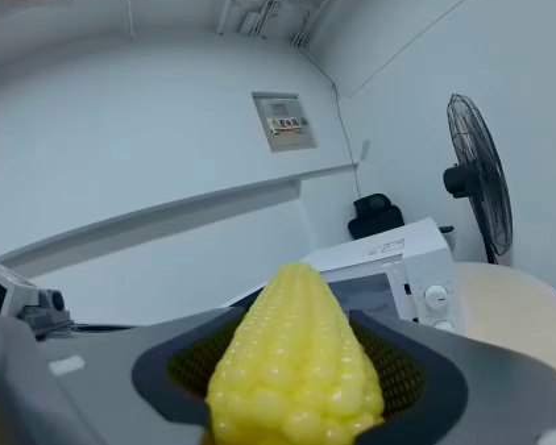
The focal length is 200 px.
Point (428, 145) is farther from the camera than the standing fan located at (480, 195) by 50 centimeters.
Point (347, 61) is farther from the camera than point (415, 374) by 143 centimeters.
Point (302, 33) is farther from the camera than point (146, 314) by 59 centimeters.
Point (328, 42) is farther from the camera than point (235, 227) by 23 centimeters.
The 3D distance between point (235, 227) and the standing fan located at (480, 195) comes to 140 centimeters.
